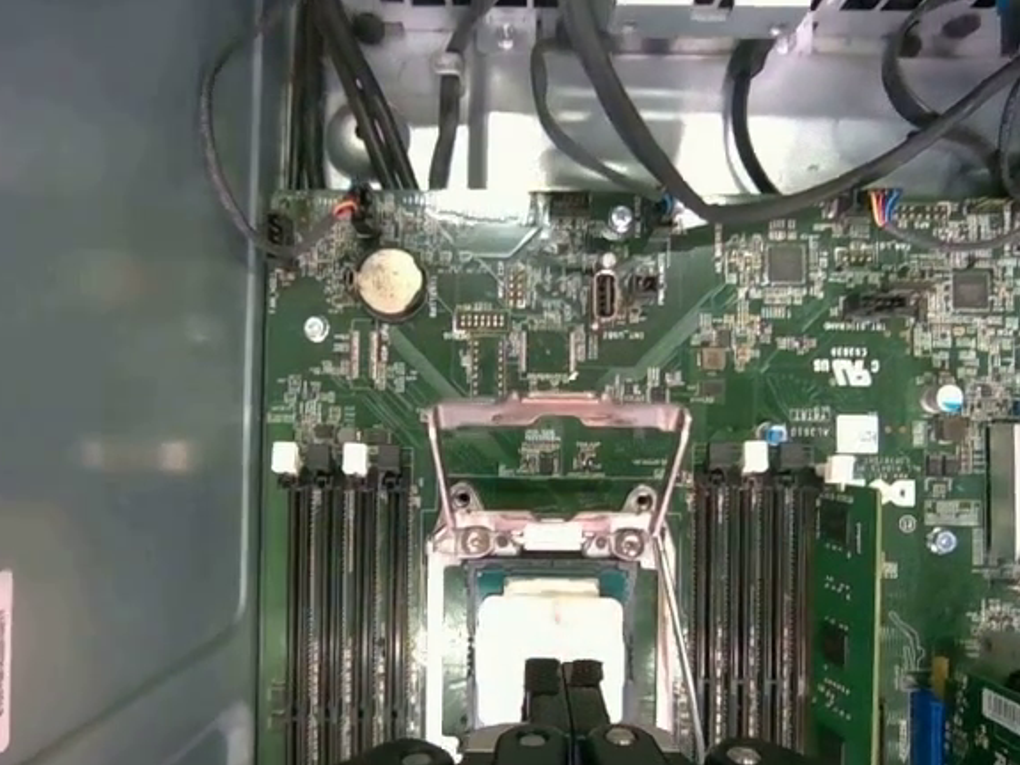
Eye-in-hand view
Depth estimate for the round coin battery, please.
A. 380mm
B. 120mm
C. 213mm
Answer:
C
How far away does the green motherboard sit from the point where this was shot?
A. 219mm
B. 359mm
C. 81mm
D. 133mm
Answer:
A
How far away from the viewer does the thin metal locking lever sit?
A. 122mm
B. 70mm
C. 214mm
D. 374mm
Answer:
C
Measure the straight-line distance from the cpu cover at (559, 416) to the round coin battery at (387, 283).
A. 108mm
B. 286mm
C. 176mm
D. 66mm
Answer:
D
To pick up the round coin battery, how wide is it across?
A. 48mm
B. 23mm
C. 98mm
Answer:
B
